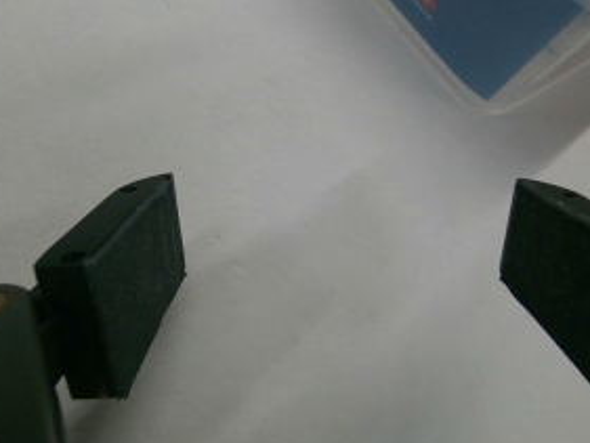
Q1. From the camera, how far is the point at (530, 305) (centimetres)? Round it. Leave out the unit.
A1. 10

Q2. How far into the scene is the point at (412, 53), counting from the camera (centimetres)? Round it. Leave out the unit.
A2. 19

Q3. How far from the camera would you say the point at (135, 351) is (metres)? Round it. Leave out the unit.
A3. 0.08

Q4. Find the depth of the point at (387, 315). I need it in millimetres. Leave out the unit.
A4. 130

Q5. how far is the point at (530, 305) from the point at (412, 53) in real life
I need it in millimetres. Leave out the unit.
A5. 127

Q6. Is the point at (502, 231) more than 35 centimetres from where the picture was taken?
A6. no

